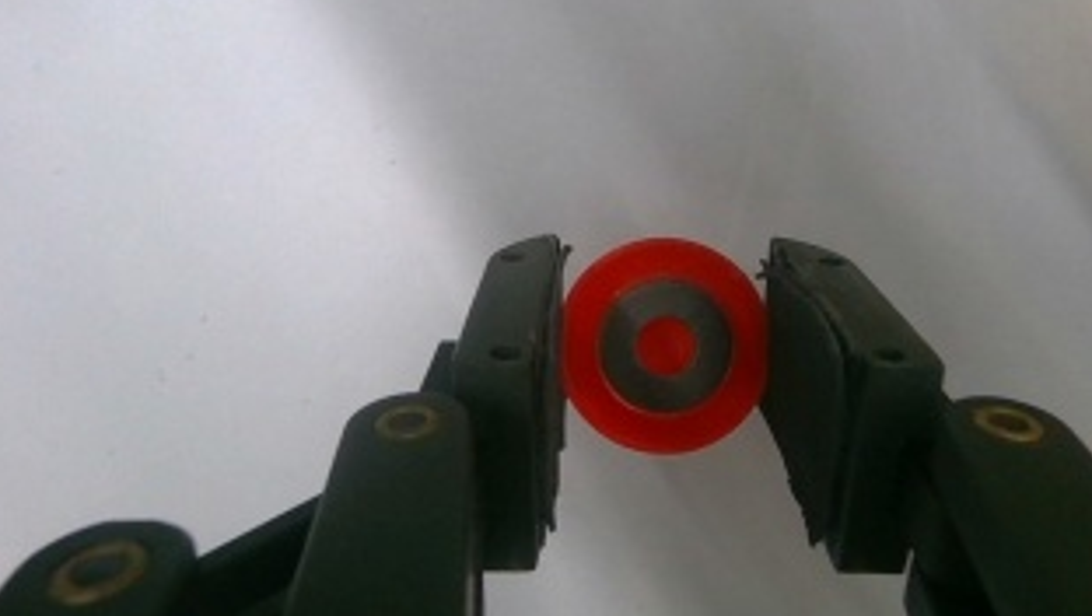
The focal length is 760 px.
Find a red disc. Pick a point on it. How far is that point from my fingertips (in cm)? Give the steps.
Where the fingertips would meet: pixel (664, 327), depth ≈ 11.2 cm
Red disc: pixel (670, 260), depth ≈ 9.9 cm
Ahead = object depth - fingertip depth = 9.9 - 11.2 = -1.3 cm
Right of the fingertips ≈ 0.0 cm
Down from the fingertips ≈ -0.9 cm
Distance = sqrt(ahead^2 + right^2 + down^2) = sqrt((-1.3)^2 + 0.0^2 + (-0.9)^2) = 1.6 cm
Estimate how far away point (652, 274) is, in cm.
9.9
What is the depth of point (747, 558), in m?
0.141
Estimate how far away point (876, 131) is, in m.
0.150
